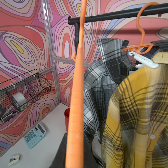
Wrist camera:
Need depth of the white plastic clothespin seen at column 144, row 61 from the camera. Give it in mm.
215mm
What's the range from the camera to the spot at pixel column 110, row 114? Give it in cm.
24.5cm
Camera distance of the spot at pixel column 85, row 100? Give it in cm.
31.0cm
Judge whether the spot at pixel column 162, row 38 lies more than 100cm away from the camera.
No
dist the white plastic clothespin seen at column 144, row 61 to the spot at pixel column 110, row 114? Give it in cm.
13.7cm
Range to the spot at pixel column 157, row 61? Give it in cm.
19.9cm
